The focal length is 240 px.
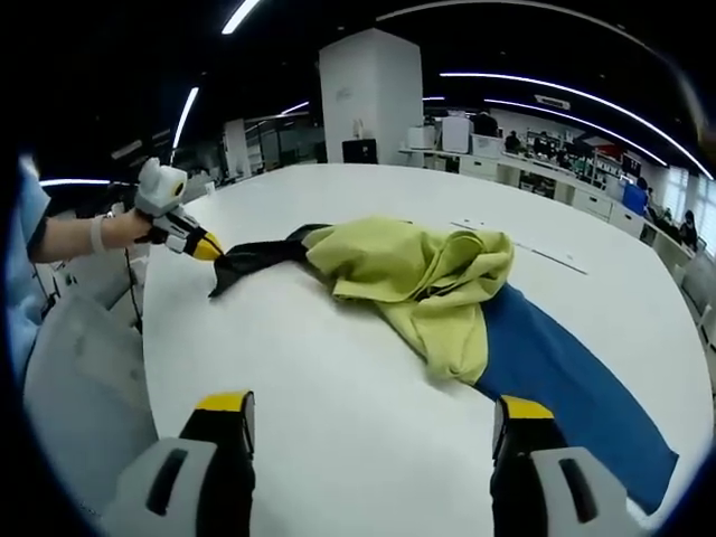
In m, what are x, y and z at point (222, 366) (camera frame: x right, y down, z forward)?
(-0.154, 0.083, 0.203)

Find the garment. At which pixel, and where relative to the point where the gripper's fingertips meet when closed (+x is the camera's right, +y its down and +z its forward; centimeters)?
(421, 275), offset (4.2, -6.7, 11.3)

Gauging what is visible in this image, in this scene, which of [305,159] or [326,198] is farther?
[305,159]

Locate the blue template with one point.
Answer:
(559, 375)

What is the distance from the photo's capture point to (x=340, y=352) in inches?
8.39

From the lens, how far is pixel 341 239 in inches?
10.26

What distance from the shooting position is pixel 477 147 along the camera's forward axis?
5.946ft

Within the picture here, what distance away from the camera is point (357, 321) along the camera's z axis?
0.24 metres

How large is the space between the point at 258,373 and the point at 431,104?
5.89 meters

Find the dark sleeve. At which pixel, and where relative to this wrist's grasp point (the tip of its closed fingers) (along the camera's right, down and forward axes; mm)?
(257, 261), offset (-186, -96, 213)

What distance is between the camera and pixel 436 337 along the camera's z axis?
198mm

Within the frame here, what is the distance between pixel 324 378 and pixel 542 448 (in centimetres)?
17.4

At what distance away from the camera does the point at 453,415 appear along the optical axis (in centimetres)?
15.4

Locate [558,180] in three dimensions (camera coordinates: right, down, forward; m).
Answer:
(1.788, -1.005, 1.528)

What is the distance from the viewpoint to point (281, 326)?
245mm

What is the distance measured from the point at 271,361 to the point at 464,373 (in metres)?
0.18

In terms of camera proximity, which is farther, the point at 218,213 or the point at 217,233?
the point at 218,213

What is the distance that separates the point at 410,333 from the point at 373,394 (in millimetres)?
65

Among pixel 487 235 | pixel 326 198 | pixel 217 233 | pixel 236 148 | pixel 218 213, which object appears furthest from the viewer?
pixel 236 148

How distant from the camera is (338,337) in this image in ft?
0.75
